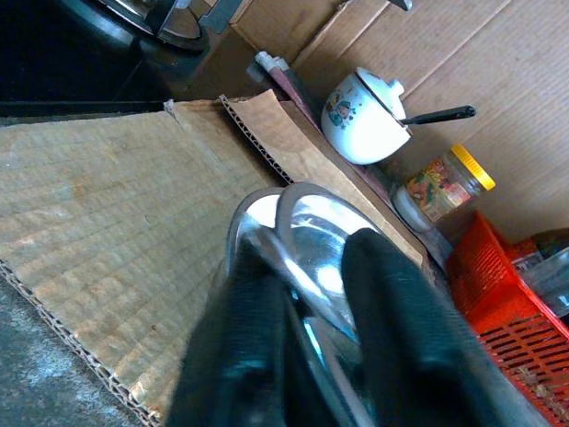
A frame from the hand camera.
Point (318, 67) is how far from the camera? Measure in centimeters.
57.9 centimeters.
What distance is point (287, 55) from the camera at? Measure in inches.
23.0 inches.
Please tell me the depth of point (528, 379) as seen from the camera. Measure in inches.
15.8 inches.
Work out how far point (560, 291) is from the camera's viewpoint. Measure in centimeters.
39.0 centimeters.
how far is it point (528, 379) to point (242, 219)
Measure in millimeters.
413 millimeters.
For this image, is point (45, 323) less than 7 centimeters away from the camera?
No.
